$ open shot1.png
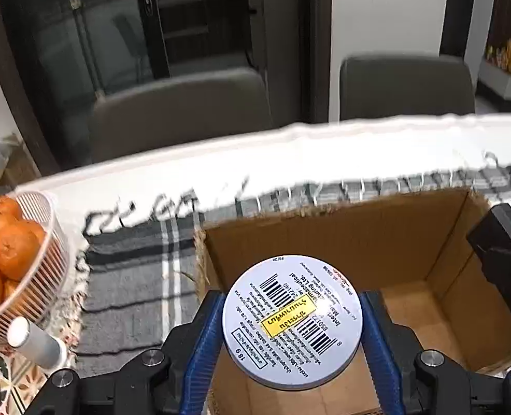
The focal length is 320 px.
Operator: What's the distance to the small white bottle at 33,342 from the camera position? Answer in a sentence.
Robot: It's 26.4 cm away.
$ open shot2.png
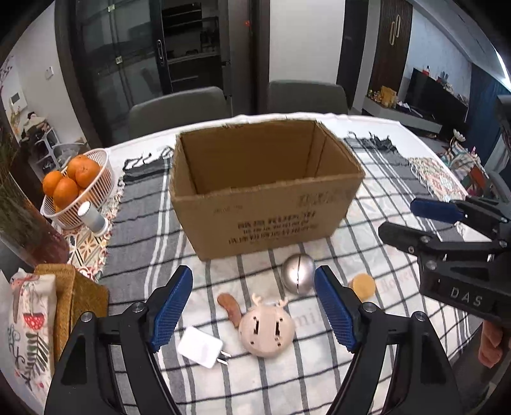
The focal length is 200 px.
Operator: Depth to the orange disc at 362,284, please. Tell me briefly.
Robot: 23.6 cm or so.
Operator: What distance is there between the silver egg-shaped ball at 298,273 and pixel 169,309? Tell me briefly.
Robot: Roughly 21.3 cm in a straight line.
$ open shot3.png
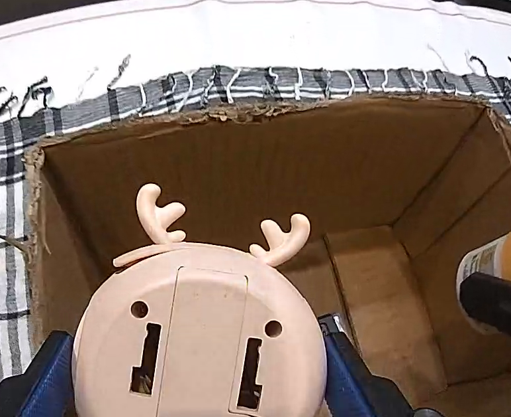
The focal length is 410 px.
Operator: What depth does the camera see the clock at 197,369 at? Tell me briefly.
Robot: Estimated at 9.3 cm.
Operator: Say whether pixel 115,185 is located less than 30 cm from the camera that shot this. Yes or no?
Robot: Yes
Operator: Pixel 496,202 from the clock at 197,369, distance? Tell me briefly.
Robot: ~19.5 cm
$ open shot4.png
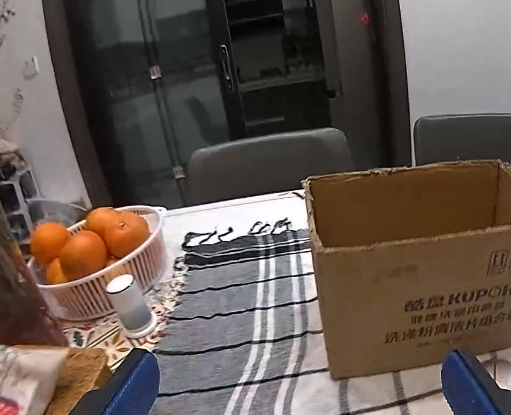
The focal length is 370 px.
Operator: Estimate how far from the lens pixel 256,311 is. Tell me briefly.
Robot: 43.5 cm.
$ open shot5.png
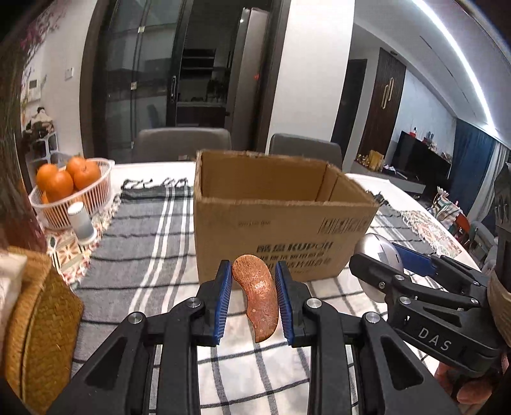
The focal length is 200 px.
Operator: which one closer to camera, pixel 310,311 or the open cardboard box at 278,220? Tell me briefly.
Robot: Pixel 310,311, by the look of it.
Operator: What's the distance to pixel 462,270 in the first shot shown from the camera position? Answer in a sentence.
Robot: I'd estimate 25.2 cm.
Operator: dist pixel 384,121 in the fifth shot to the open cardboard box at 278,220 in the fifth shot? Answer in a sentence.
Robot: It comes to 320.8 cm.
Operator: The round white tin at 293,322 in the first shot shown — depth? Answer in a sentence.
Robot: I'd estimate 10.1 cm.
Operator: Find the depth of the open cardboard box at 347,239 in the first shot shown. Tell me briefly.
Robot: 24.7 cm or so.
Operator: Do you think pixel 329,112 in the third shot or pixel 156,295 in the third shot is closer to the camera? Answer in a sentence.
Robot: Pixel 156,295 in the third shot is the nearer one.
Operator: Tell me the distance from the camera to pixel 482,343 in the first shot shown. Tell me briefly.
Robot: 22.1 cm, roughly.
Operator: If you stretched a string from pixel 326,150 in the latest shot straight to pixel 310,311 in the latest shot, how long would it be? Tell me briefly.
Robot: About 87.2 cm apart.
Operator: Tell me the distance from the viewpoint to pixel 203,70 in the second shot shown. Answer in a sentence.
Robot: It's 244.1 cm away.
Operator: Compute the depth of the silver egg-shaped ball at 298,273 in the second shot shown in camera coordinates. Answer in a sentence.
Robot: It's about 26.2 cm away.
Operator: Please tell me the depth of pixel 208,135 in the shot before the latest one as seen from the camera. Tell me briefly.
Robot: Approximately 170.3 cm.
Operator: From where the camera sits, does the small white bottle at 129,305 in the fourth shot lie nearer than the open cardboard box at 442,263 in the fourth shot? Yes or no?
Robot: No
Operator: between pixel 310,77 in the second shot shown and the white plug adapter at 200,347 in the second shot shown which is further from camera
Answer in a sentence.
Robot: I'd go with pixel 310,77 in the second shot shown.
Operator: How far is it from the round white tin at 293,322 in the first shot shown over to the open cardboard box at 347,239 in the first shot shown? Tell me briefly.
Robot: approx 16.0 cm
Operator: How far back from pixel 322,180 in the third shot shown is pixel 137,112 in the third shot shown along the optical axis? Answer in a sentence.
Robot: That's about 12.2 cm.
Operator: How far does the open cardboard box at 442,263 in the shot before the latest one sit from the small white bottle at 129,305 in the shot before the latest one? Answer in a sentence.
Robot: That's roughly 35.2 cm.
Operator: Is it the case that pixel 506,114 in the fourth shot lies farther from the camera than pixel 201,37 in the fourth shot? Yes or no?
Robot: No
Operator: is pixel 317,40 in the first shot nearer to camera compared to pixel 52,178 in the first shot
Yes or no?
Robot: No
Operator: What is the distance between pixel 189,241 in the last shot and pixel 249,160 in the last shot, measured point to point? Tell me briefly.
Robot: Straight line: 17.2 cm.
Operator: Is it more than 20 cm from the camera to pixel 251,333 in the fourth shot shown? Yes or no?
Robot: Yes
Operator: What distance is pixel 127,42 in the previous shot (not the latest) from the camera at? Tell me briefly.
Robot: Around 153.6 cm.
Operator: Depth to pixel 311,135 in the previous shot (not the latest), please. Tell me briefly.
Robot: 78.0 cm, roughly.
